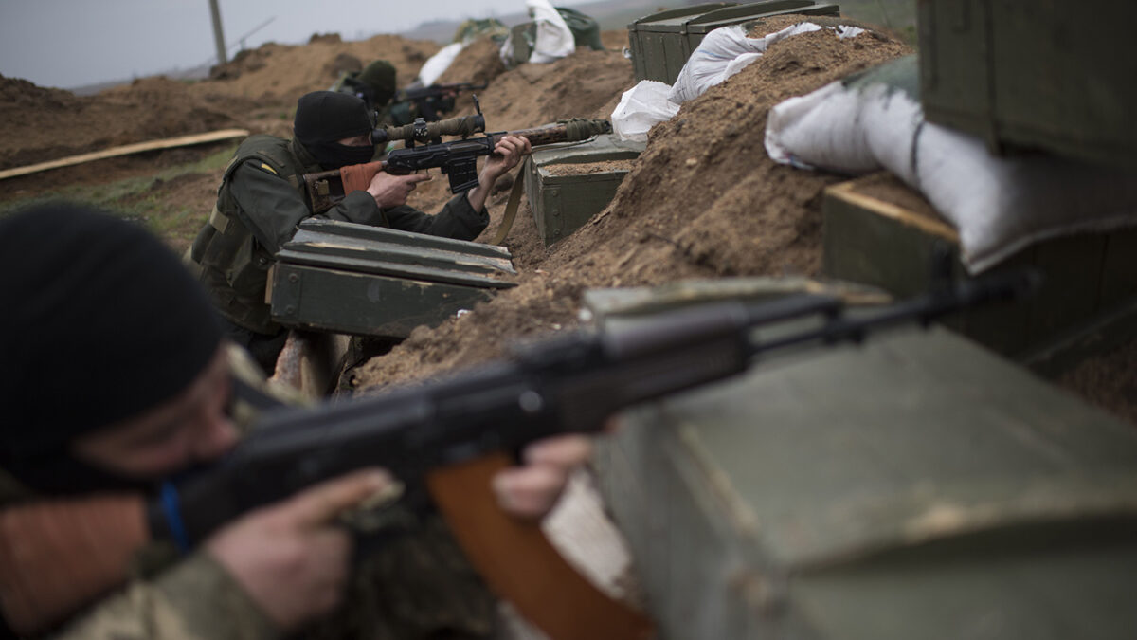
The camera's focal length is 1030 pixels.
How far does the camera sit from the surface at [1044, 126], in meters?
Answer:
approximately 1.54 metres
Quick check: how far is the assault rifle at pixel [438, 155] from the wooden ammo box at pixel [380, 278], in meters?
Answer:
approximately 0.91 metres
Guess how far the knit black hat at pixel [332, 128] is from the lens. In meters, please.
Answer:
approximately 3.28 metres
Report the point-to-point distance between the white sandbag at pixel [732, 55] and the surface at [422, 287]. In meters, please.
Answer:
approximately 1.14 metres
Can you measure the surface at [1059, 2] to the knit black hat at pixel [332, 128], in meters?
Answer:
approximately 2.33 metres
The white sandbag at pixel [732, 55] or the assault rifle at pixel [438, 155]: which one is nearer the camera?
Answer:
the white sandbag
